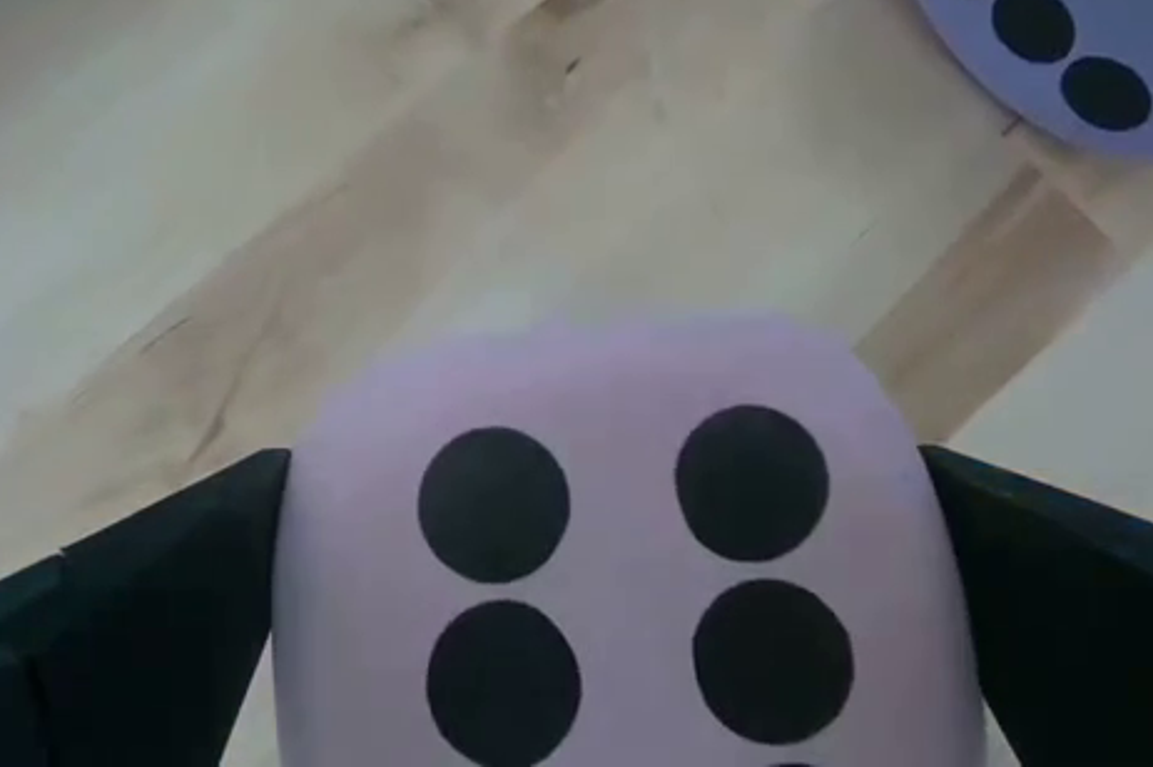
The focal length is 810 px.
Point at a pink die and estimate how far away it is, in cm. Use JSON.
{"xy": [616, 569], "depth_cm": 7.3}
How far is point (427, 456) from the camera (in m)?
0.075
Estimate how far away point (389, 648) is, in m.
0.074
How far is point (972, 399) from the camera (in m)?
0.167
